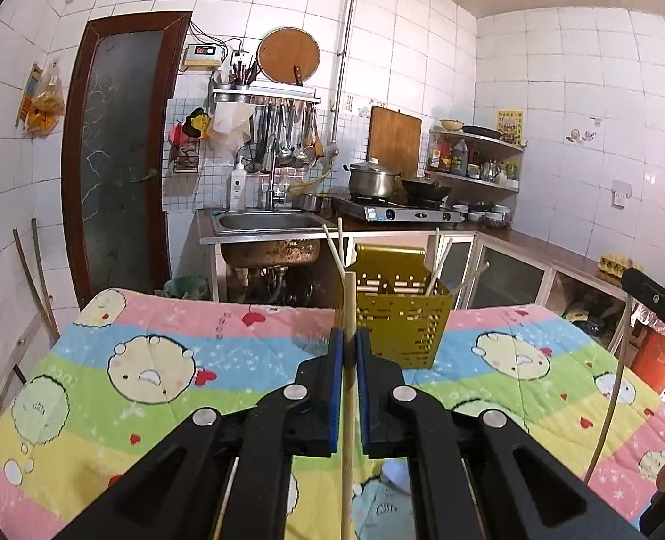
[request] Where along the depth axis is the spot at (484,280), counting from the camera?
Options: 1.64 m | 3.47 m
[reply] 1.64 m
[request] I'd like to know the distance between the spot at (526,72) and the spot at (269,183).
Options: 3.57 m | 5.94 m | 2.14 m
[reply] 2.14 m
[request] Tell me the distance from the viewpoint to the spot at (526,72).
Options: 1.01 m | 2.22 m | 1.50 m
[reply] 1.50 m
[request] Estimate depth: the spot at (471,38).
Options: 1.77 m | 2.59 m
[reply] 1.77 m
[request] Measure how far the spot at (262,215) and the spot at (484,280) are from each other.
Options: 0.73 m | 1.35 m | 0.39 m
[reply] 1.35 m
